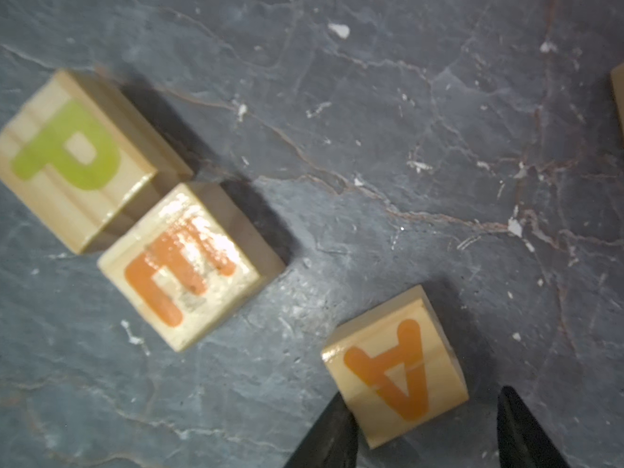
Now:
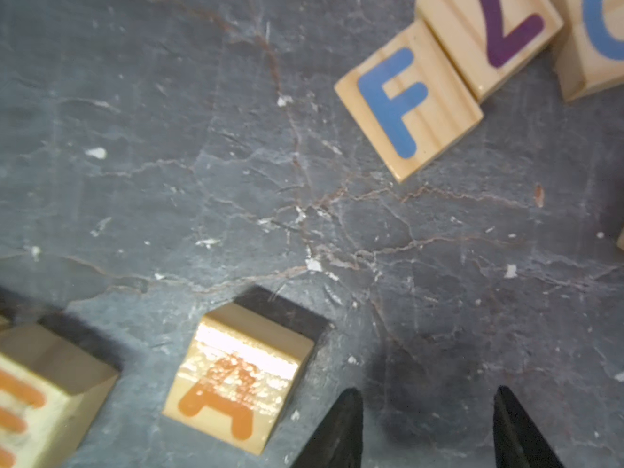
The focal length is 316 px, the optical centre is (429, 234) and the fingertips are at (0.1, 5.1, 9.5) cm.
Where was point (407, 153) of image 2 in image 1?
out of view
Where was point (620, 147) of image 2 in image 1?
out of view
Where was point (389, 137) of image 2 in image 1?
out of view
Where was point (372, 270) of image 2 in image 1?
[570, 254]
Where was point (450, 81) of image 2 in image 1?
out of view
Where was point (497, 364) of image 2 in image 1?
out of view
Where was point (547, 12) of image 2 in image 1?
out of view
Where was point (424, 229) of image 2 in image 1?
out of view
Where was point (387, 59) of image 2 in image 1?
out of view
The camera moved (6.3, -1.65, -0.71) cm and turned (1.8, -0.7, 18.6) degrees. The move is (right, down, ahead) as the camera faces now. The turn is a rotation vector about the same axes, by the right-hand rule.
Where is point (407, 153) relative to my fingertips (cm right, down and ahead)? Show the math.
Same point in image 1: out of view, so can't triangulate
Depth by eye ≈ 8.7 cm
Right of the camera = (x - centre x) × depth / focal length = (407 - 429) × 8.7 / 316 = -0.6 cm
Down from the camera = (y - centre y) × depth / focal length = (153 - 234) × 8.7 / 316 = -2.2 cm
Offset = (right, down, depth) - fingertips = (-0.6, -2.2, 8.7) - (0.1, 5.1, 9.5) = (-0.7, -7.3, -0.8) cm
Would the fingertips close on that exact spot? no
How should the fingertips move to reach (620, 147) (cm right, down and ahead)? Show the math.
Same point in image 1: out of view, so can't triangulate
Depth by eye ≈ 10.4 cm
Right of the camera ≈ 6.3 cm
Down from the camera ≈ -2.7 cm
Offset = (right, down, depth) - fingertips = (6.3, -2.7, 10.4) - (0.1, 5.1, 9.5) = (6.2, -7.8, 0.9) cm
Would the fingertips close on that exact spot? no
